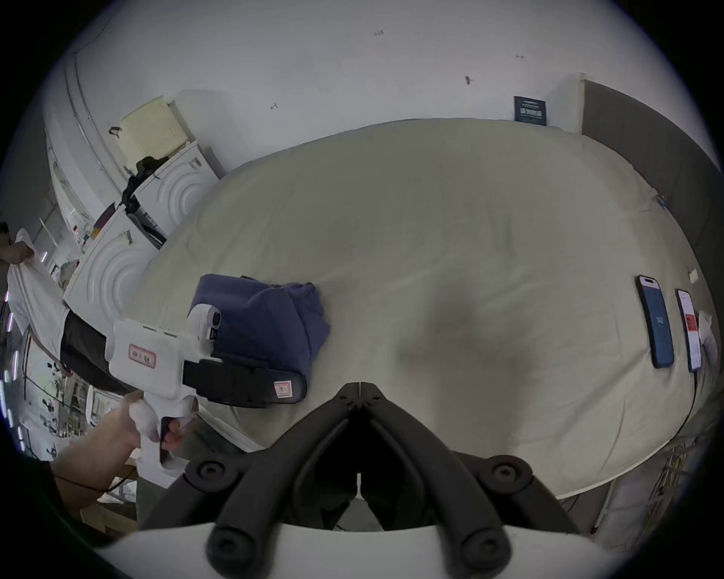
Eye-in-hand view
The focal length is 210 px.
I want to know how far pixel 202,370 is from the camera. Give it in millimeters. 143mm.
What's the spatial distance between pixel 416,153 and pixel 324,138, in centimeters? 65.2cm.
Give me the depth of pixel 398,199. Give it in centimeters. 36.3cm.
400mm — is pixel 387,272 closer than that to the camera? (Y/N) Y.
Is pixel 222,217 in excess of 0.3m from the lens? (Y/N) Y.
